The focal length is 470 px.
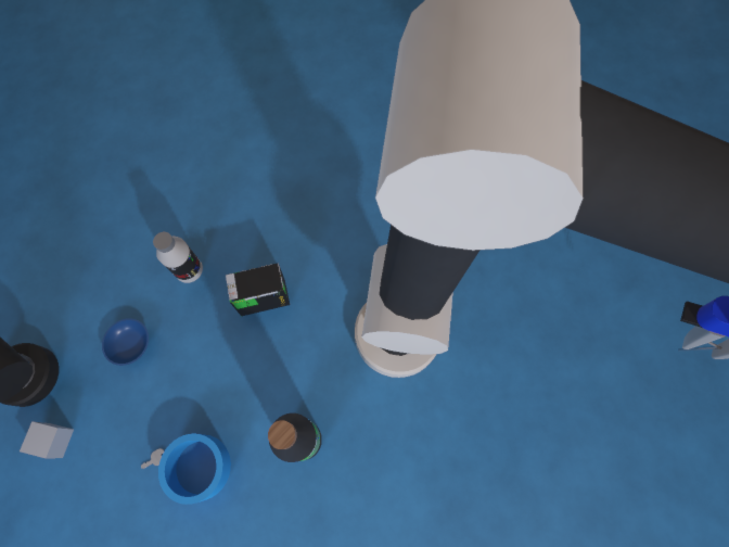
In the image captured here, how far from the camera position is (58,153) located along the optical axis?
0.900m

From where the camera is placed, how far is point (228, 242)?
0.839 meters

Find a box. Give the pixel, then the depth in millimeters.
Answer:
(257, 290), 724 millimeters

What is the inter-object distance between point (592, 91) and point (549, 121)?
0.198 feet

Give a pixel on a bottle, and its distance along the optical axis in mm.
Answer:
(289, 435), 507 mm

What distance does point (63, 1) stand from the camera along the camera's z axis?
3.442 ft

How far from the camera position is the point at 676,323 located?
2.643 ft

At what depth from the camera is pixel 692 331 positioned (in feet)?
1.925

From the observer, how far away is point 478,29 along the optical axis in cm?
23.9

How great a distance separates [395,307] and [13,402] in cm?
63.3

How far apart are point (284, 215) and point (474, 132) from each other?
2.217 ft

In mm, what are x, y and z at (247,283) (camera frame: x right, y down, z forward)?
(-186, 16, 727)

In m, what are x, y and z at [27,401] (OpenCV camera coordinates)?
(-0.536, 0.203, 0.700)

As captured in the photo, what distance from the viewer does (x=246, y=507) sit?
68.6 centimetres

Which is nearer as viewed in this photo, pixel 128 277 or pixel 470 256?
pixel 470 256

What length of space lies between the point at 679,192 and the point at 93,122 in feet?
3.350

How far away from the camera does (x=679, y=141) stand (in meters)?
0.276
